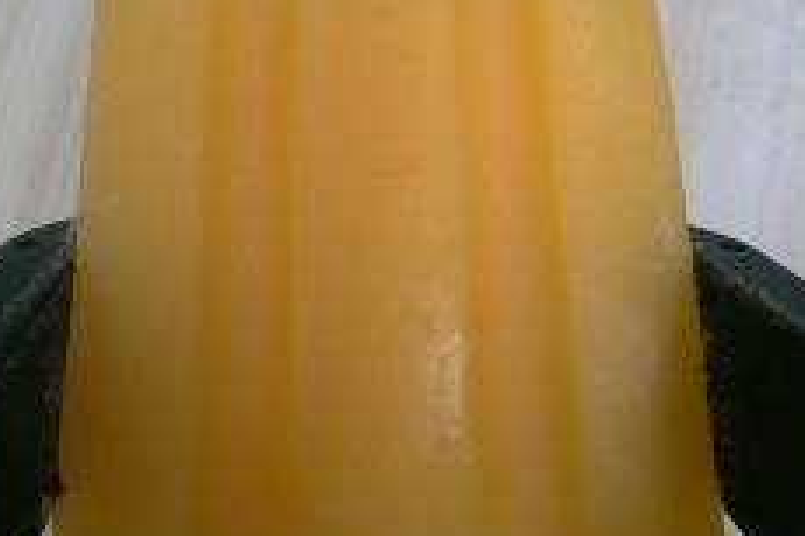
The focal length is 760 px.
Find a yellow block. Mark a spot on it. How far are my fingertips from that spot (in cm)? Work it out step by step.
Where the fingertips would meet: pixel (366, 268), depth ~ 11.4 cm
Yellow block: pixel (390, 446), depth ~ 7.5 cm
Ahead = object depth - fingertip depth = 7.5 - 11.4 = -3.9 cm
Right of the fingertips ~ -0.1 cm
Down from the fingertips ~ 1.5 cm
Total distance = sqrt(ahead**2 + right**2 + down**2) = sqrt((-3.9)**2 + (-0.1)**2 + 1.5**2) = 4.2 cm
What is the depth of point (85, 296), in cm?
8.0
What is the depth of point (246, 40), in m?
0.085
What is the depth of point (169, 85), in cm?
8.4
